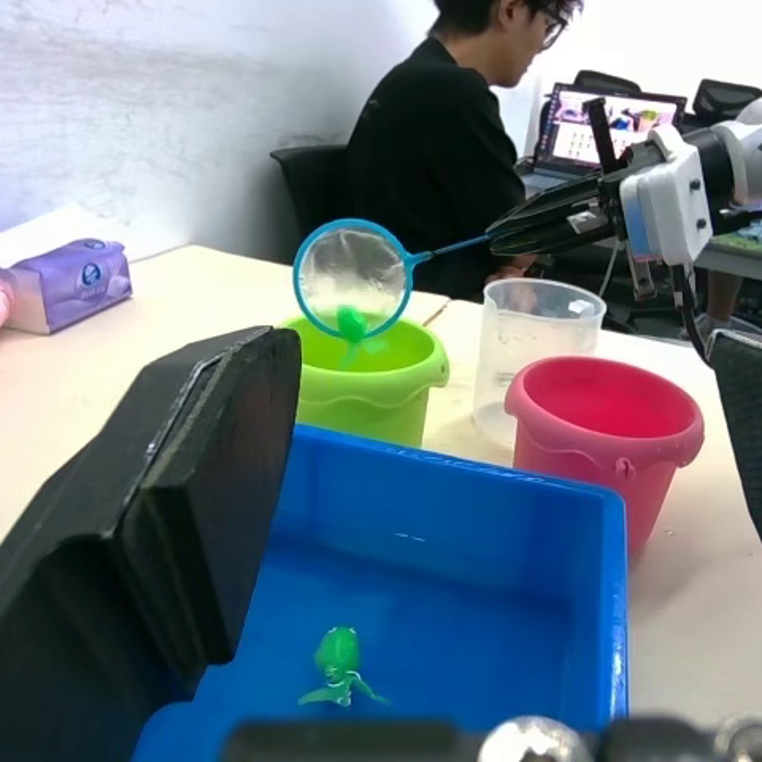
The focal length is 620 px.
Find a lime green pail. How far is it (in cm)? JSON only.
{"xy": [383, 408], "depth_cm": 33.9}
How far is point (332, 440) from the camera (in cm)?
29.9
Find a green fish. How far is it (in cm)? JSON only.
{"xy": [337, 658], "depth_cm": 24.0}
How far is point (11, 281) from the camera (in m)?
0.532
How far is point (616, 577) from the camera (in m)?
0.232
